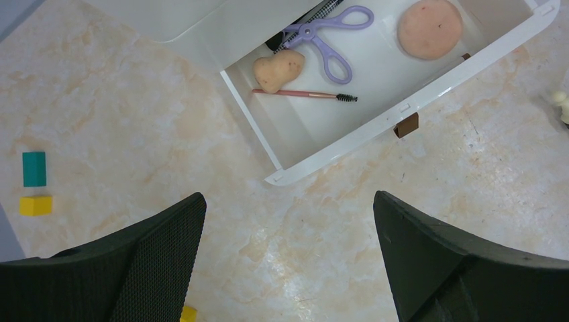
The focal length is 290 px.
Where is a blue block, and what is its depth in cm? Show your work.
Location: (32, 157)
Edges: (34, 151), (34, 186)
Size in pixels = 186 - 151 = 35 px
Physical size ~ 5.0 cm
Distance from the camera = focal length * physical size / size in pixels = 290 * 5.0 / 35 = 41.4 cm
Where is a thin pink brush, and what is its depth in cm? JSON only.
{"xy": [342, 97], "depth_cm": 31.0}
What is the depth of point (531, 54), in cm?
28.4
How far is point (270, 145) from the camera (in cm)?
27.2
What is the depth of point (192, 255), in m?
0.127
